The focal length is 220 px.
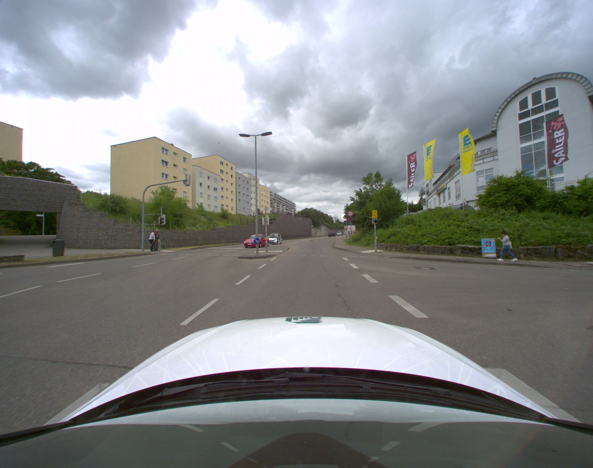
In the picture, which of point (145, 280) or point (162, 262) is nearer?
point (145, 280)

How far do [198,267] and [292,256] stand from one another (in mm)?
6110

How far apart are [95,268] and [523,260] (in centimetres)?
2056

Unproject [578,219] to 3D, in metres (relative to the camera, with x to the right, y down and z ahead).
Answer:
(17.09, -0.83, 13.62)

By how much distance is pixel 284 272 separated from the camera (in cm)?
865

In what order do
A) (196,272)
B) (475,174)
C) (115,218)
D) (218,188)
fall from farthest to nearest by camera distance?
(218,188) → (475,174) → (115,218) → (196,272)

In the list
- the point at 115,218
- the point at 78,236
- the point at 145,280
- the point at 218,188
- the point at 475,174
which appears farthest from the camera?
the point at 218,188

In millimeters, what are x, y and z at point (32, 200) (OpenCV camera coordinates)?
(-25070, -3003, 20709)

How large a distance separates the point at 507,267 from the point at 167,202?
94.4 feet

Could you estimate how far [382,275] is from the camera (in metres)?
8.17

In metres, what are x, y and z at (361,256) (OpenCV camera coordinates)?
(4.02, 1.55, 14.73)

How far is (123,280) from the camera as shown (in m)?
7.43

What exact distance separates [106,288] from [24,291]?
1940mm

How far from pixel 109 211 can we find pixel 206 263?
18300mm

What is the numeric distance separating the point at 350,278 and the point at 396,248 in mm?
11813

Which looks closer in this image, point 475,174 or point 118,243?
point 118,243

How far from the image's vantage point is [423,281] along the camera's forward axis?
6954mm

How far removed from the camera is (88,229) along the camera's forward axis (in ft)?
64.2

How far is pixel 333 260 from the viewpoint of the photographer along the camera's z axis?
12.6 m

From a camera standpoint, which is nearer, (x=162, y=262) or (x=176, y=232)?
(x=162, y=262)

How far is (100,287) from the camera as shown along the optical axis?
6.43 metres

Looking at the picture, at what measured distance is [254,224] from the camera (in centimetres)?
4142

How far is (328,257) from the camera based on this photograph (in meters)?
14.3
